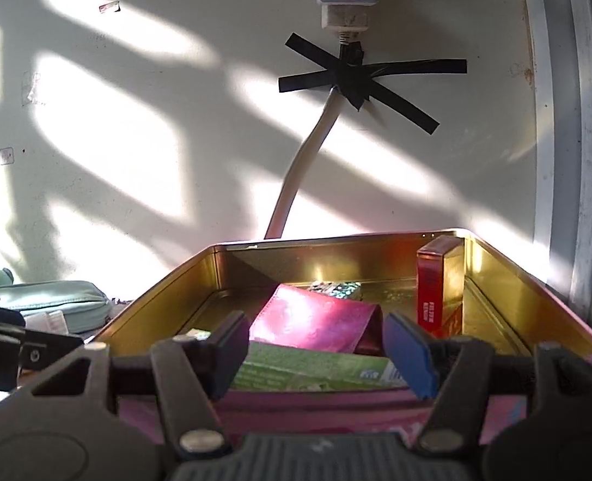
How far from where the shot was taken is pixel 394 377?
22.2 cm

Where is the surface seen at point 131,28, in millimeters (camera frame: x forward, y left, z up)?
(438, 216, 269)

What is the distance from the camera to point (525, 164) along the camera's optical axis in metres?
0.476

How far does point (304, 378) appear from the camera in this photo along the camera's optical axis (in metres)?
0.238

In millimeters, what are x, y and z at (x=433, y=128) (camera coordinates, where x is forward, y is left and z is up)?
(468, -169, 139)

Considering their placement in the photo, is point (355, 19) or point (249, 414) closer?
point (249, 414)

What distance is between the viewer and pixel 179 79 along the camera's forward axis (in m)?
0.457

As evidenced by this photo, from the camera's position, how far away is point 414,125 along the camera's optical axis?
468mm

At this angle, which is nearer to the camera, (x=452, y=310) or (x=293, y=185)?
(x=452, y=310)

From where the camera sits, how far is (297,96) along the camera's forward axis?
1.515 ft

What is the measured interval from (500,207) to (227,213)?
35.8 cm

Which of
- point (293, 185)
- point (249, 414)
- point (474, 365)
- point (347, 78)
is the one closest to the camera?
point (474, 365)

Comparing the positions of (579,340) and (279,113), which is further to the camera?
(279,113)

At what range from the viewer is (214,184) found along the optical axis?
19.35 inches

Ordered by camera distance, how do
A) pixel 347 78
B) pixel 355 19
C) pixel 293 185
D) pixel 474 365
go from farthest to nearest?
1. pixel 293 185
2. pixel 347 78
3. pixel 355 19
4. pixel 474 365

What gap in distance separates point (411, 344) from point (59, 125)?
54.2cm

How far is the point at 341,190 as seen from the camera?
49.1 centimetres

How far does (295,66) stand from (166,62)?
16.1 centimetres

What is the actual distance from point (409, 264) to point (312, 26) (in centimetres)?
30.9

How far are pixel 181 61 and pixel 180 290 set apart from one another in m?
0.276

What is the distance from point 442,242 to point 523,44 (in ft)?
1.099

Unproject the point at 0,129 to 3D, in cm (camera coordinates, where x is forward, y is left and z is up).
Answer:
(47.2, 44.7, 16.0)

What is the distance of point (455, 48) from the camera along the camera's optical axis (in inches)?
17.33
